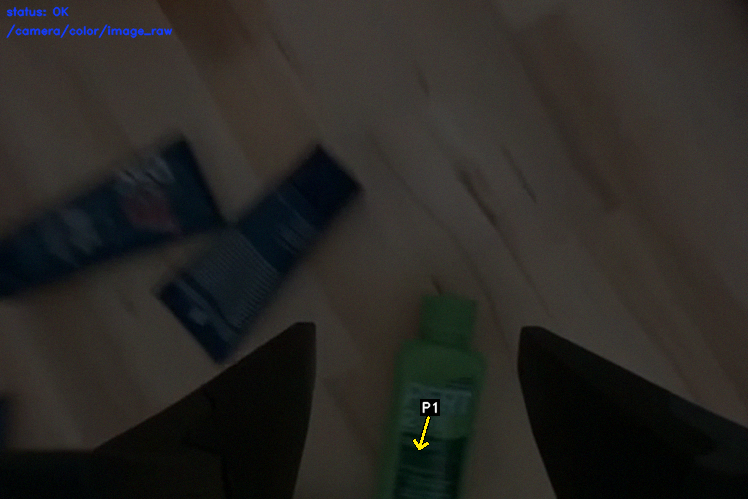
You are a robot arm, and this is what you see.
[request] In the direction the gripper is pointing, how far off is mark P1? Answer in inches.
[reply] About 2.7 inches
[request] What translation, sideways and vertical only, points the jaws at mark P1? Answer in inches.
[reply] Right: 0.4 inches; down: 3.4 inches
